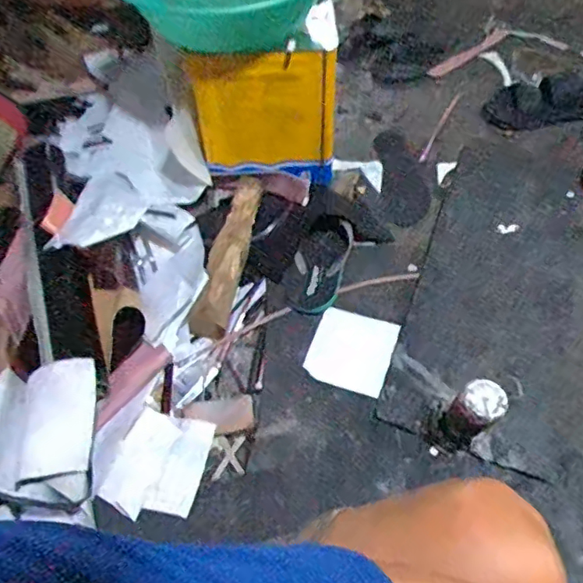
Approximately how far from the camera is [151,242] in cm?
90.1

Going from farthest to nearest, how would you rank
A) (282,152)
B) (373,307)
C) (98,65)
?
(98,65)
(282,152)
(373,307)

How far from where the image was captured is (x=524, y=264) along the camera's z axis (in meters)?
0.945

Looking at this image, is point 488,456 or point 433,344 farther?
point 433,344

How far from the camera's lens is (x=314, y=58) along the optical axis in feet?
3.027

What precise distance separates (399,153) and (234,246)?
1.337ft

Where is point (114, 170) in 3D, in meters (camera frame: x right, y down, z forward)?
(-0.351, -0.240, 1.100)

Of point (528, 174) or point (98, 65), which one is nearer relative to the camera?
point (528, 174)

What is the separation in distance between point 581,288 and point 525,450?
1.014 ft

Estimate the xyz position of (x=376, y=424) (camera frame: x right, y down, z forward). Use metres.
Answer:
(0.121, 0.191, 0.799)

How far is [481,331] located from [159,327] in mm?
494

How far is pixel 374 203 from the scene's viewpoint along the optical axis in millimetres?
1000

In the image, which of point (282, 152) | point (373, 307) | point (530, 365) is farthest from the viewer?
point (282, 152)

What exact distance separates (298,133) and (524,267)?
18.33 inches

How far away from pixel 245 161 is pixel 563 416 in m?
0.665

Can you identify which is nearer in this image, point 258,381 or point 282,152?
point 258,381

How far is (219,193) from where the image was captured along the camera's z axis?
1.002m

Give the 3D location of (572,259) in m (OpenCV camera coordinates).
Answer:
(0.476, -0.053, 0.942)

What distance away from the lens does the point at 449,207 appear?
1.021 metres

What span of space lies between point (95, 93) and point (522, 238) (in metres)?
0.957

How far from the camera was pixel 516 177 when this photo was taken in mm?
1056

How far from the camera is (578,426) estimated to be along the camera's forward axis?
30.34 inches

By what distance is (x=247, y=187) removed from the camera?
996 mm
